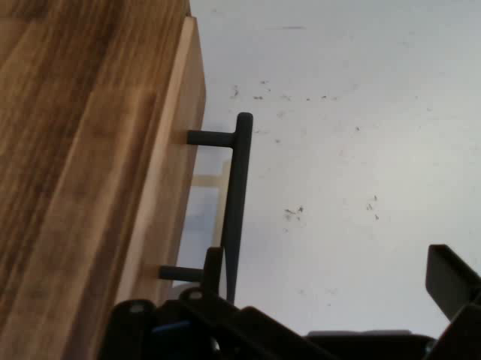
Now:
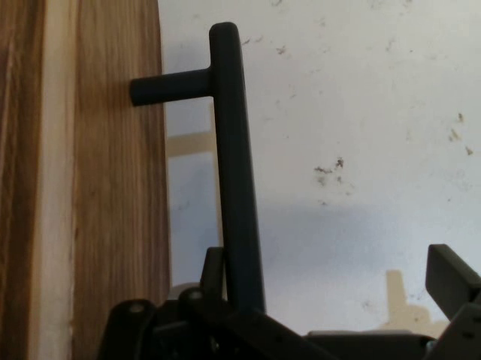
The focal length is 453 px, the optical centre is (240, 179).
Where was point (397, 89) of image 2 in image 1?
[341, 174]
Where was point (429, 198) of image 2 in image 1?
[349, 239]
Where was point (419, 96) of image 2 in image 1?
[353, 181]
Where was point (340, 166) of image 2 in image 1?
[301, 211]
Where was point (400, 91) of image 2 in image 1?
[342, 176]
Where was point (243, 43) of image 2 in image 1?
[253, 130]
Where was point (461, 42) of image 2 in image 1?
[383, 156]
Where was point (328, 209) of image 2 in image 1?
[287, 234]
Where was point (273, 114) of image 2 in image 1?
[263, 174]
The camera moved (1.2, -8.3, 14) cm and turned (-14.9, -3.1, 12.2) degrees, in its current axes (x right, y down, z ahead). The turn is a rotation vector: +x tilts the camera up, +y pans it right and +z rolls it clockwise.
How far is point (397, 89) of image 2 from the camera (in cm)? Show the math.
In image 1: (341, 174)
Lens distortion: small
Without the rotation = (341, 174) rotated by (14.9, 3.1, -12.2) degrees = (356, 27)
Shift in y = 27 - 89 = -62 px
Pixels from centre = 27 - 179 = -152 px
Depth = (focal length * move down - pixels from centre * move ahead) / shift = (453 * (-8.3) - (-152) * 14) / (-62) = (-3759.9 - (-2128)) / (-62) = -1631.9 / (-62) = 26.3 cm
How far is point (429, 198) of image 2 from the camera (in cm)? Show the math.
In image 1: (349, 239)
Lens distortion: small
Without the rotation = (349, 239) rotated by (14.9, 3.1, -12.2) degrees = (374, 94)
Shift in y = 94 - 198 = -104 px
Pixels from centre = 94 - 179 = -85 px
Depth = (focal length * move down - pixels from centre * move ahead) / shift = (453 * (-8.3) - (-85) * 14) / (-104) = (-3759.9 - (-1190)) / (-104) = -2569.9 / (-104) = 24.7 cm
